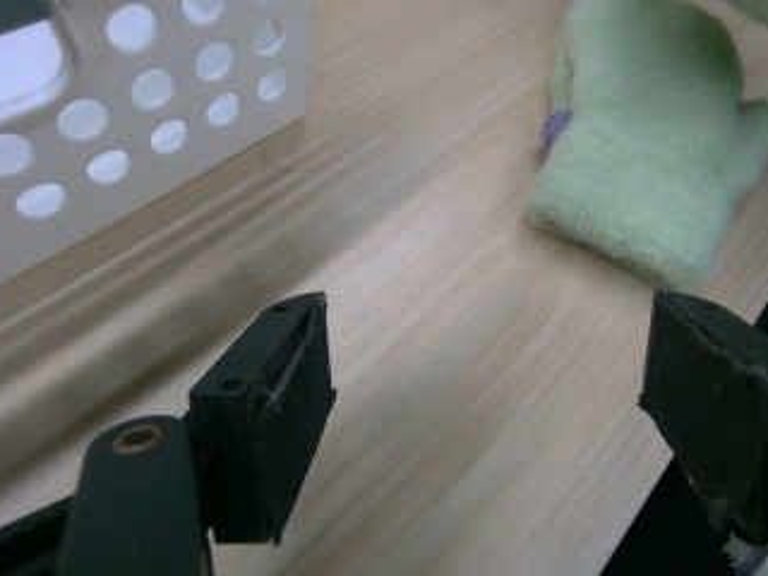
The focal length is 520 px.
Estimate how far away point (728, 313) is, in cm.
8.7
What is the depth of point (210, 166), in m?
0.144
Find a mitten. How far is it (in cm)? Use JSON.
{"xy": [658, 138], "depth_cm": 16.6}
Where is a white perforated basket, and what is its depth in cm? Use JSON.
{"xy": [174, 82], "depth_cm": 11.3}
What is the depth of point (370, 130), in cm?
16.7
